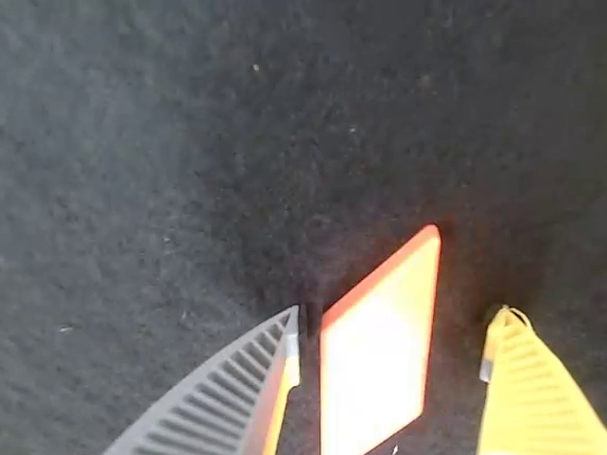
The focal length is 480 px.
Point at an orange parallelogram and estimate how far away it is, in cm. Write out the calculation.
Position in the image: (378, 361)
Edges: (319, 346), (428, 358)
Apparent size = sqrt((428 - 319)^2 + (358 - 346)^2) = 110 px
Actual size: about 2.7 cm
Distance = focal length * actual size / apparent size = 480 * 2.7 / 110 = 11.8 cm
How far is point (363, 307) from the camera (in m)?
0.113
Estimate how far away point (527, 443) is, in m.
0.082
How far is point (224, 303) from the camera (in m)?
0.120
